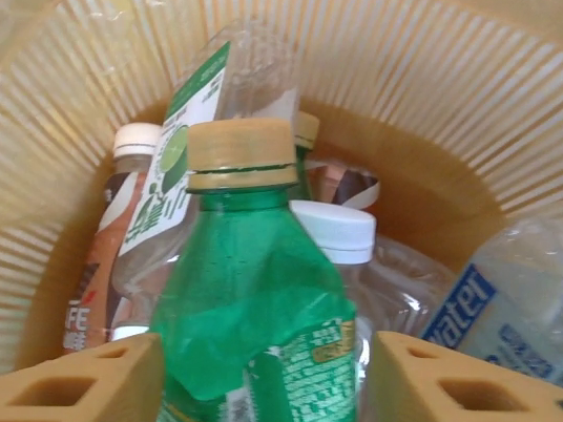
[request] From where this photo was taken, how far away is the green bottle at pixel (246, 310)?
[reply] 9.3 cm.
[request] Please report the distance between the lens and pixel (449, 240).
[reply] 26.6 cm.
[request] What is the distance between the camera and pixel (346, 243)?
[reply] 15.5 cm.
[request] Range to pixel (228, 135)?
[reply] 9.9 cm.
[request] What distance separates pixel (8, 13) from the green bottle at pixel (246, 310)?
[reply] 12.0 cm.
